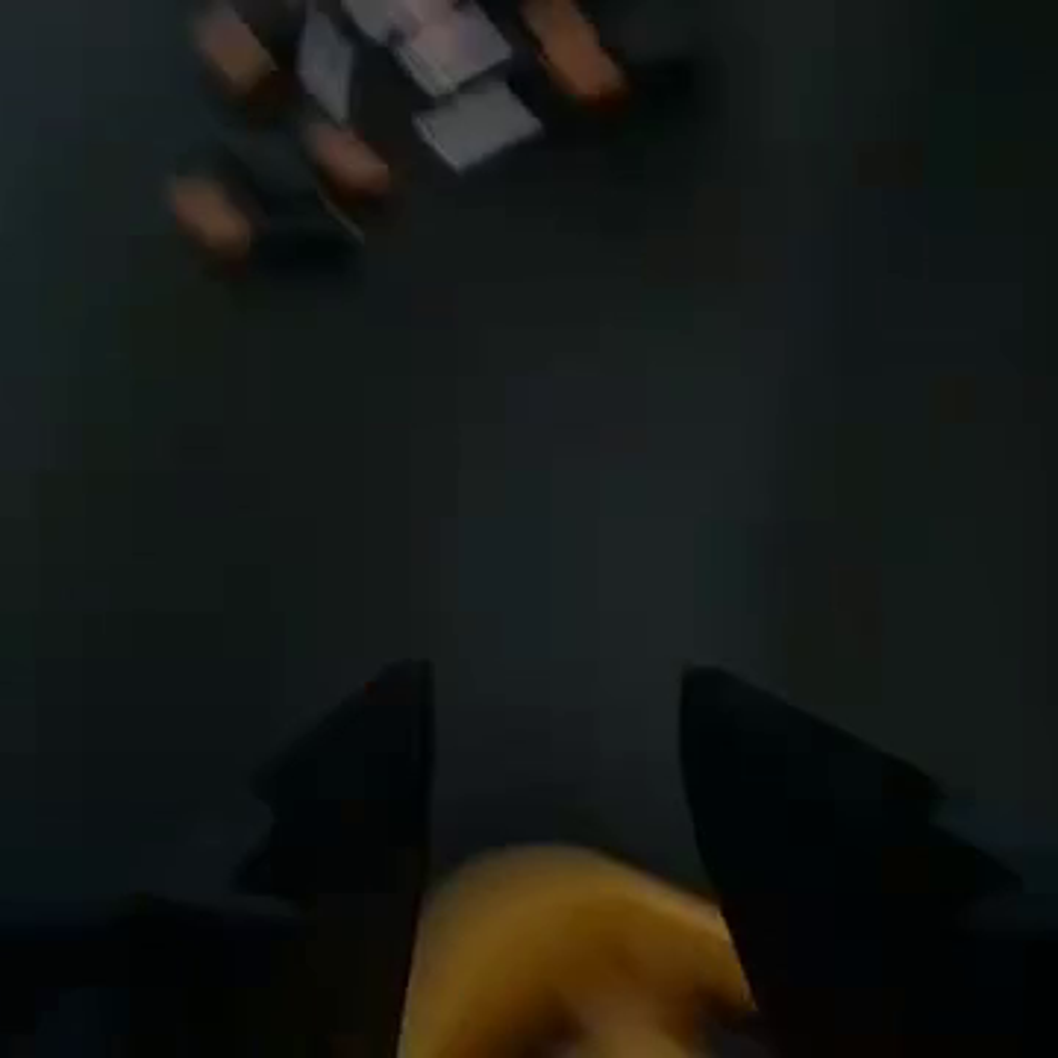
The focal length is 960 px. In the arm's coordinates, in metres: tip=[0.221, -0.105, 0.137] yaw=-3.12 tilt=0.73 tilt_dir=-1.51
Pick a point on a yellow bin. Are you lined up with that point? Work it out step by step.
Yellow bin: at (548, 941)
Spot straight below the gripper: (531, 818)
Gap right in the image ~ 0.001 m
Gap up in the image ~ -0.028 m
Image right, in the arm's axes = (cos(yaw), sin(yaw)) = (cos(-3.12), sin(-3.12)) = (-1.000, -0.022)
Image up, in the arm's axes = (-sin(yaw), cos(yaw)) = (0.022, -1.000)
Move = gap right * image right + gap up * image up = 0.001 * (-1.000, -0.022) + (-0.028) * (0.022, -1.000) = (-0.002, 0.028) m
Target = tip + move = (0.221, -0.105) + (-0.002, 0.028) = (0.219, -0.077) m
Length of the move = sqrt((-0.002)**2 + 0.028**2) = 0.028 m
Lined up (within 0.02 m)? 0.028 >= 0.02, so no
